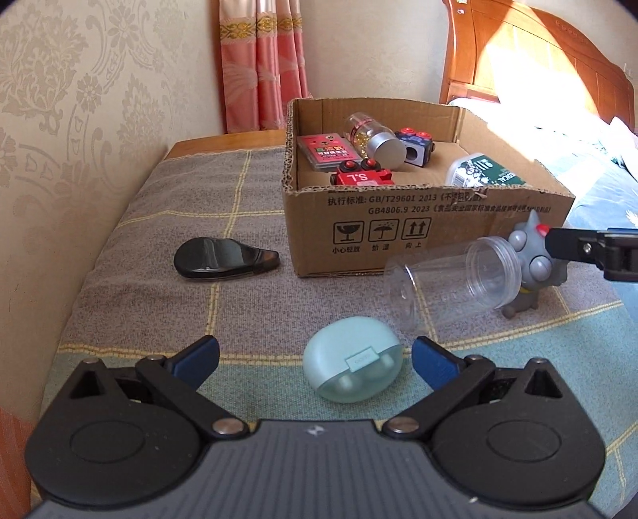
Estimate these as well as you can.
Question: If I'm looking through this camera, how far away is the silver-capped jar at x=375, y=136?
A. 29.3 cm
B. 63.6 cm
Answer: A.

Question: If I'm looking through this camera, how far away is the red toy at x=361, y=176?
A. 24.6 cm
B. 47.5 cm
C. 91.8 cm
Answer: A.

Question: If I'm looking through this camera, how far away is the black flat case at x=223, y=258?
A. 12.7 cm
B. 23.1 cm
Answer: B.

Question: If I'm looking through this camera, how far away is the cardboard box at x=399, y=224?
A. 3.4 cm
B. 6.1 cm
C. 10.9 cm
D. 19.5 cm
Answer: D.

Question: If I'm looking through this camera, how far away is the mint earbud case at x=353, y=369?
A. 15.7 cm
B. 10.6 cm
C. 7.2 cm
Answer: A.

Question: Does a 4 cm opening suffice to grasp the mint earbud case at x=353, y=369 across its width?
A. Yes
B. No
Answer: B.

